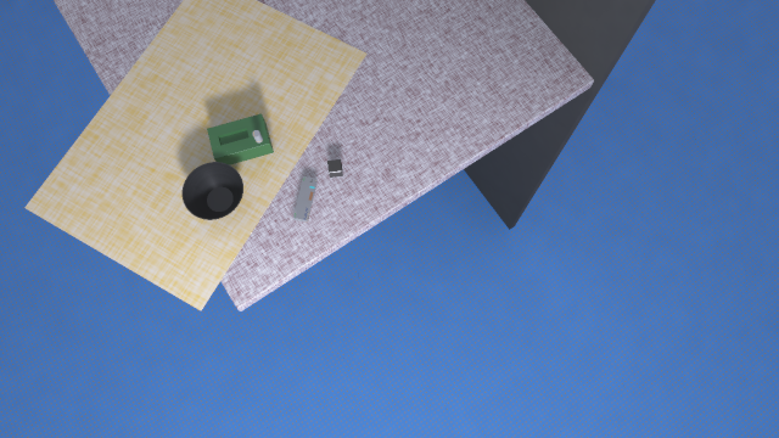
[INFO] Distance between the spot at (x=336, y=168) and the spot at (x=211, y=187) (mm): 217 millimetres
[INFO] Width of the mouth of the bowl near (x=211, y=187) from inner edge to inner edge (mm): 98 millimetres
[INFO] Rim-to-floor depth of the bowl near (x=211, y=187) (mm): 44 millimetres
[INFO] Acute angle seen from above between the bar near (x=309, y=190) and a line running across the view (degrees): 80 degrees
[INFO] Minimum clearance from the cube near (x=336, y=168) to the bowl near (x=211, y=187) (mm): 142 millimetres
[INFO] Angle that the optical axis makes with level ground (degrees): 73 degrees
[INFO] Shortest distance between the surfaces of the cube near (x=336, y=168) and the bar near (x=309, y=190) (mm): 22 millimetres
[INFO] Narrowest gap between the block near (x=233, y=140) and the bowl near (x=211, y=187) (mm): 15 millimetres
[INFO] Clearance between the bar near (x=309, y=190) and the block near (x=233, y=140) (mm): 74 millimetres
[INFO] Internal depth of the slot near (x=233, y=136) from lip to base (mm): 8 millimetres
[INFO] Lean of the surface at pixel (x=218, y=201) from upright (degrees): 90 degrees
